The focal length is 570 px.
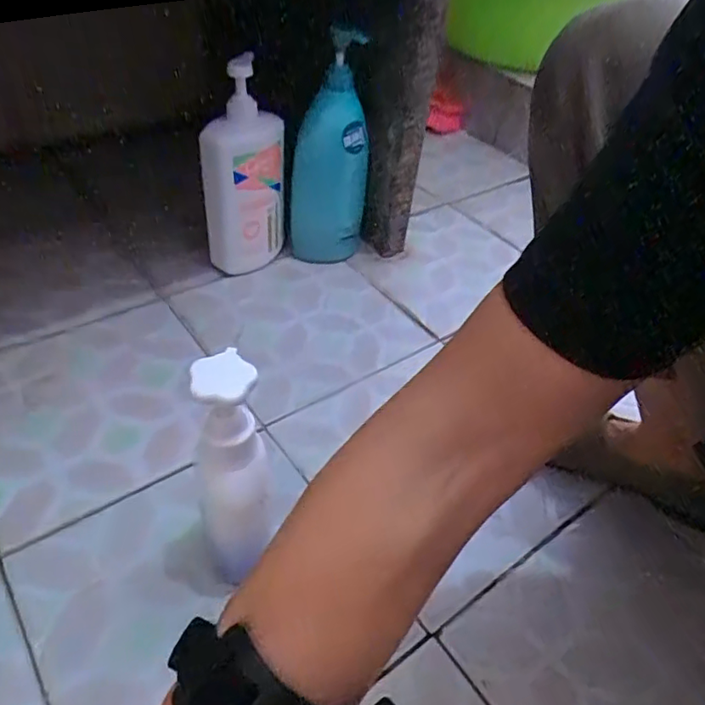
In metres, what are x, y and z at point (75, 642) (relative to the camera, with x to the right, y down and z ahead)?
(-0.206, 0.215, 0.426)

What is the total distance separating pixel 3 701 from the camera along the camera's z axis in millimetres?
391

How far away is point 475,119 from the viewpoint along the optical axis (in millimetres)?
934

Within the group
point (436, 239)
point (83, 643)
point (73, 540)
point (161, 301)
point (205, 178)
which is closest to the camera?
point (83, 643)

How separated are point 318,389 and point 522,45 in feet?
2.332

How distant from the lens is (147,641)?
430mm

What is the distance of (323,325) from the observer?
685mm

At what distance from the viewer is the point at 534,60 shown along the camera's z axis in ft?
3.193

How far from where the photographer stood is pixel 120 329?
638mm

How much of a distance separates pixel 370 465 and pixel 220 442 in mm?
159

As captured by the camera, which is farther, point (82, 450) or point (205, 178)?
point (205, 178)

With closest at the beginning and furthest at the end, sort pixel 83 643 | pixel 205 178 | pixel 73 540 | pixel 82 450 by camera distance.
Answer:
pixel 83 643 → pixel 73 540 → pixel 82 450 → pixel 205 178

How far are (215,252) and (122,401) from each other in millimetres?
210

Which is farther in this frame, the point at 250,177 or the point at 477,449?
the point at 250,177

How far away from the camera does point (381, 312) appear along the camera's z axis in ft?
2.322

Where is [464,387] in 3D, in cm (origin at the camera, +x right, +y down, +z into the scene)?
(4.6, 1.5, 23.8)

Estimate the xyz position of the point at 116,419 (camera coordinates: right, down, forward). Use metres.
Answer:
(-0.232, 0.066, 0.564)

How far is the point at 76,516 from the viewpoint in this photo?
492 mm

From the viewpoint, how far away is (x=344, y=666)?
22.2 centimetres

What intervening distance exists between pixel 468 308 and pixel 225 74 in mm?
386

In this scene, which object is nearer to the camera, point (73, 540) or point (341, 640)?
point (341, 640)

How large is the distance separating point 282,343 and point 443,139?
1.555 feet

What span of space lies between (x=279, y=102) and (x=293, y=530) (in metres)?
0.505
